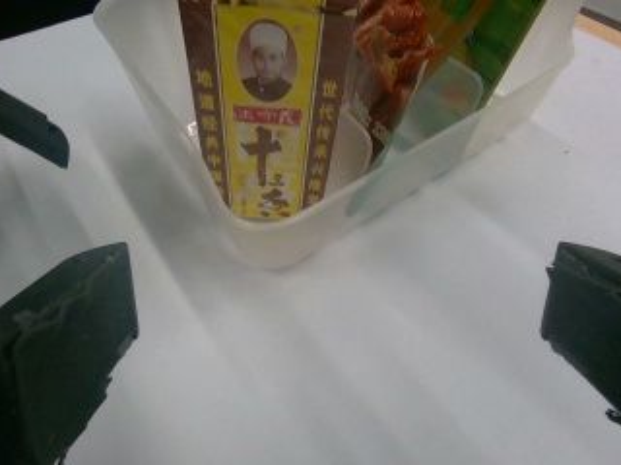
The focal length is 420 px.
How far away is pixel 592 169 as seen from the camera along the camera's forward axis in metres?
0.256

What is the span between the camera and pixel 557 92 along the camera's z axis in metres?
0.299

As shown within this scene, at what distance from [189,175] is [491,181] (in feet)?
0.580

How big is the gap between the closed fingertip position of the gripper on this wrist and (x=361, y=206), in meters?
0.100

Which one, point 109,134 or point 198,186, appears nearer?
point 198,186

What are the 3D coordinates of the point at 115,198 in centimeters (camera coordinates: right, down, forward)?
(-11.6, -2.0, 24.7)

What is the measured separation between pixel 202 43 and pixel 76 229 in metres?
0.145

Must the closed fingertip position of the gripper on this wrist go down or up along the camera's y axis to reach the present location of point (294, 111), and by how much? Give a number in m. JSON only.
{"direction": "up", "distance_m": 0.057}

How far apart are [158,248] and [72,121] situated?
136 mm

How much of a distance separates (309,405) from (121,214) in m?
0.151

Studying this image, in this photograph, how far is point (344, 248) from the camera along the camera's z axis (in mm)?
224

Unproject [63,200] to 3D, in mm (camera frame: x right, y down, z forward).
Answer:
(-148, -19, 246)

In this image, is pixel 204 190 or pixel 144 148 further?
pixel 144 148

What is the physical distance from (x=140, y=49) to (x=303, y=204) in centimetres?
12.1

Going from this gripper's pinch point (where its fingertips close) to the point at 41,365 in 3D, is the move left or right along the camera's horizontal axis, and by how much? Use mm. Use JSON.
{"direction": "left", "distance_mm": 44}

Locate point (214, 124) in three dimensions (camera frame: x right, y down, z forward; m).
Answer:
(-0.040, -0.045, 0.175)

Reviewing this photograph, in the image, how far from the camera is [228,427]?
175mm

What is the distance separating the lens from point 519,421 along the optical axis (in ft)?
0.571

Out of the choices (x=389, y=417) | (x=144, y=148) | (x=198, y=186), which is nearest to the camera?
(x=389, y=417)

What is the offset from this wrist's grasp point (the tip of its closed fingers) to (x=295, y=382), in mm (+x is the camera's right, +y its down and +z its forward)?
(-13, 58, 73)

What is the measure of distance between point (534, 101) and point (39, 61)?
0.367 m

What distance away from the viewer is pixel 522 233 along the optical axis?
22.9 cm

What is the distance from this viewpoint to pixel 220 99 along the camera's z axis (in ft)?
0.541

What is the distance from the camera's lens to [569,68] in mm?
314

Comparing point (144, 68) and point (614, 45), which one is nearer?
point (144, 68)

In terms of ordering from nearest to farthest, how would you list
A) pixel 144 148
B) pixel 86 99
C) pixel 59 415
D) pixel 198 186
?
pixel 59 415 → pixel 198 186 → pixel 144 148 → pixel 86 99

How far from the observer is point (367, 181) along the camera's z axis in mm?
187
